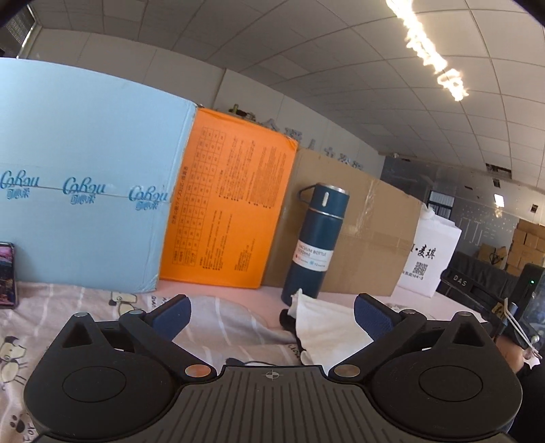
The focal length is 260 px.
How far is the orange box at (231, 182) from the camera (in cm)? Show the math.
Actual span ≈ 27.8 cm
Edge pixels: (204, 284), (248, 121)
Apparent span = √((248 - 204)² + (284 - 121)²) = 169 px
Depth = focal length × actual span / apparent span = 260 × 27.8 / 169 = 42.8 cm
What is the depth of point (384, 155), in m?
5.658
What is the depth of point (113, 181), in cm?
24.7
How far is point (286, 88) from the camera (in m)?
3.709
